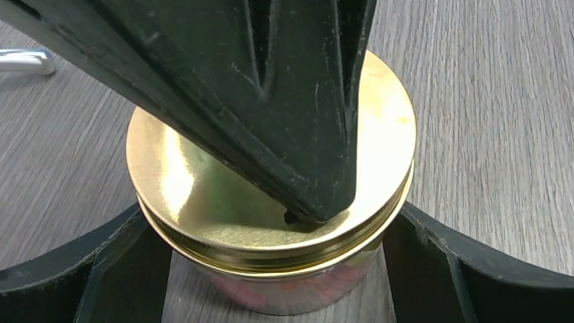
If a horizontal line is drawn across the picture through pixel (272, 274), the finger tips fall above it.
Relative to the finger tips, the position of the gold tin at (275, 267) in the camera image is lower.
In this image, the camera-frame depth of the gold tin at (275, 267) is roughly 0.09m.
